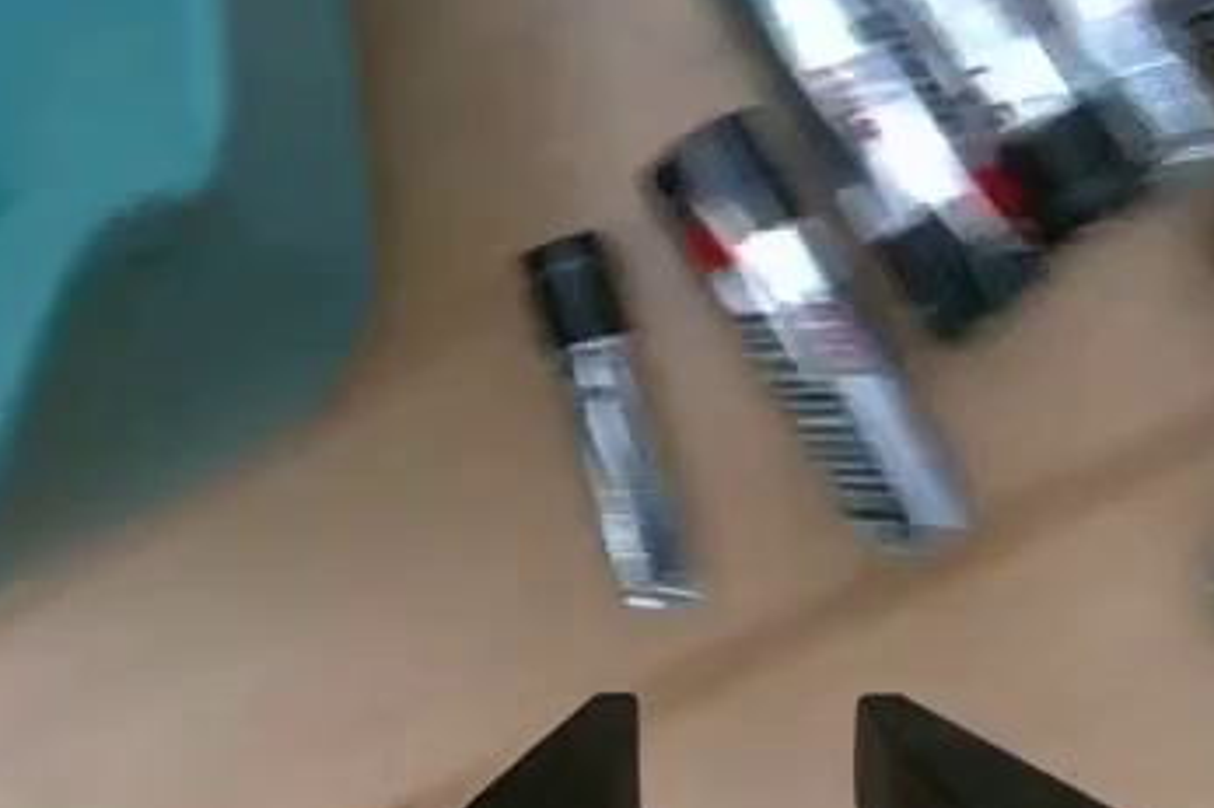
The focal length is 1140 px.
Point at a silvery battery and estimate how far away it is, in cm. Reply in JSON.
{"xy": [764, 253], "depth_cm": 11.9}
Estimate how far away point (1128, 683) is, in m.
0.130
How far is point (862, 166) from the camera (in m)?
0.116
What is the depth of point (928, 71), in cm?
11.4
